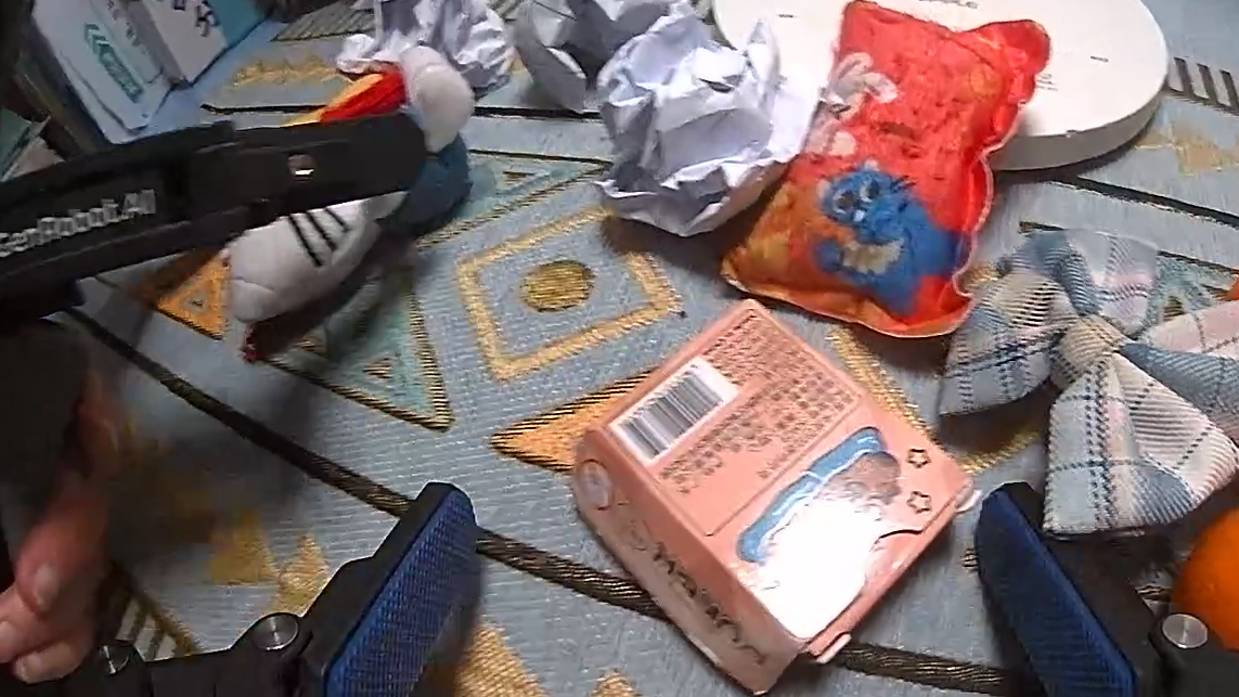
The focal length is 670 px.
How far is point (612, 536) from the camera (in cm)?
11.4
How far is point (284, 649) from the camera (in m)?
0.063
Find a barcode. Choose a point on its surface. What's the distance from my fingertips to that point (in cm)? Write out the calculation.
Where the fingertips would meet: pixel (726, 489), depth: about 12.9 cm
Barcode: pixel (678, 412), depth: about 11.4 cm
Forward = object depth - fingertip depth = 11.4 - 12.9 = -1.5 cm
Right of the fingertips: about -0.9 cm
Down from the fingertips: about -1.8 cm
Total distance = sqrt(forward^2 + right^2 + down^2) = sqrt((-1.5)^2 + (-0.9)^2 + (-1.8)^2) = 2.5 cm
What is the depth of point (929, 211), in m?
0.130
